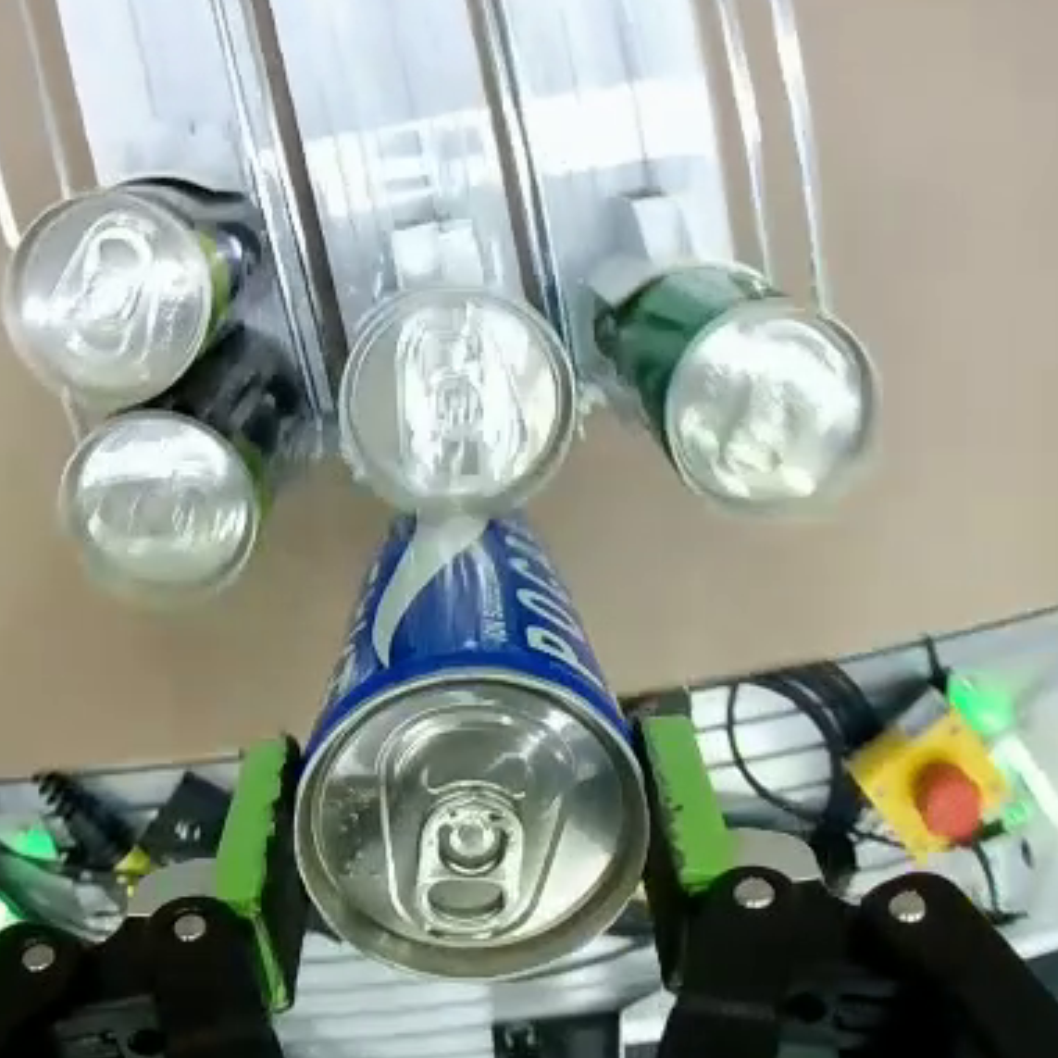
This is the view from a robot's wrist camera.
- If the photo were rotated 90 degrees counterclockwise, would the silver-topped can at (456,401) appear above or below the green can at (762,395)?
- below
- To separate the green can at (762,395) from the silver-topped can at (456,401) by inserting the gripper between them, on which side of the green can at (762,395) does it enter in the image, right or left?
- left
